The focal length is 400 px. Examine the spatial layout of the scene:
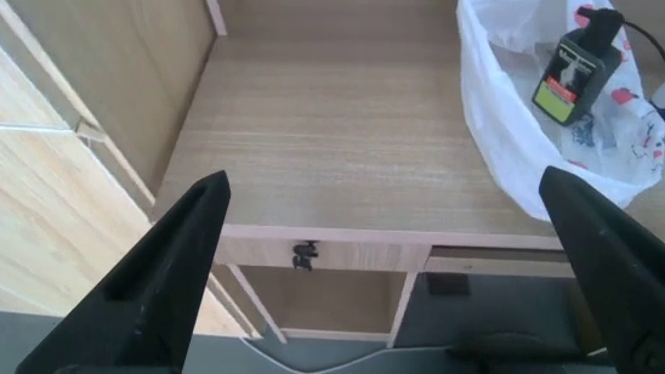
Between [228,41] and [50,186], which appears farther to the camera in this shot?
[228,41]

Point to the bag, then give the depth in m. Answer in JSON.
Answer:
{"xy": [528, 132], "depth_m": 0.355}

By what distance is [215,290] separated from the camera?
701 mm

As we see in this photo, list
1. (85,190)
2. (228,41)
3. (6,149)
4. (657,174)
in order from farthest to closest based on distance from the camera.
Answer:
(228,41)
(85,190)
(6,149)
(657,174)

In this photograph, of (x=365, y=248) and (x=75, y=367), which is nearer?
(x=75, y=367)

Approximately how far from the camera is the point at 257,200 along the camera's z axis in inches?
17.02

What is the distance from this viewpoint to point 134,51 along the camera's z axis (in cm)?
41.8

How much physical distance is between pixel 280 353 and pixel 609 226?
1.006 m

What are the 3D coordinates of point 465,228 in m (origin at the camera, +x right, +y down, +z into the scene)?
(0.137, 0.043, 0.404)

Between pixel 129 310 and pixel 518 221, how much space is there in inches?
15.87

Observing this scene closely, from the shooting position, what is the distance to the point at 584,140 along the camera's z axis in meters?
0.460

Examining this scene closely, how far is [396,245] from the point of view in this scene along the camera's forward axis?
46.5 centimetres

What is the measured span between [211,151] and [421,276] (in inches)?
31.15

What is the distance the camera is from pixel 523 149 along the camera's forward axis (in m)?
0.365

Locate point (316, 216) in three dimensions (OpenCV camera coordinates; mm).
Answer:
(-16, 32, 418)

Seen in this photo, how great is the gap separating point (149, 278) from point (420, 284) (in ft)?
3.492

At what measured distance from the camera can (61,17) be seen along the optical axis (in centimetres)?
32.4

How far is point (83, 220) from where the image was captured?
0.498m
